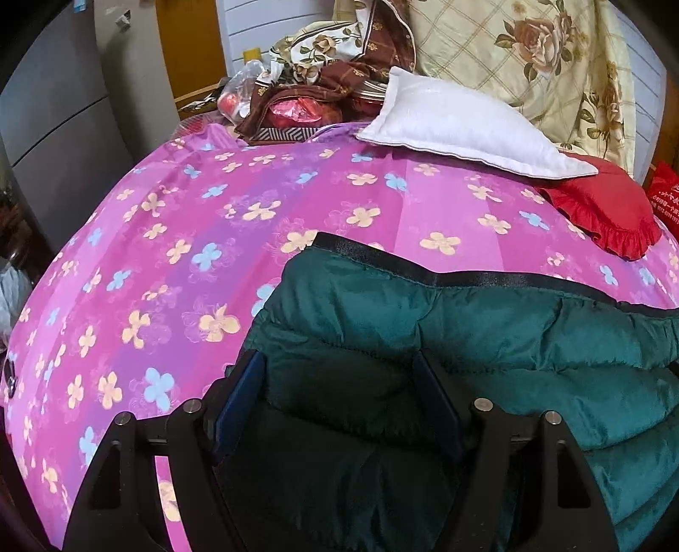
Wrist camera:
**Work out how far the point at (439, 248) is from the point at (167, 269). (in cm) Answer in a sentence.**
As the crow flies, the point at (439, 248) to the point at (167, 269) is 30.2 cm.

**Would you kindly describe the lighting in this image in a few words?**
Fairly even indoor light, with darker corners

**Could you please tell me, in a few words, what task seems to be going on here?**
Handling or folding a padded garment

**distance camera the bed near (170, 255)
(in cm) Answer in a sentence.**
From the viewpoint of this photo, the bed near (170, 255) is 27.1 cm away.

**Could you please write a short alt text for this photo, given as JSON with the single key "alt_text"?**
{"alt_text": "Two black grippers at a quilted green item on a bed with a pink and purple floral sheet, with white and red cushions behind."}

**how far apart the bed near (170, 255) and the point at (494, 91)
(in cm) Answer in a sentence.**
The direct distance between the bed near (170, 255) and the point at (494, 91) works out to 82.3 cm.

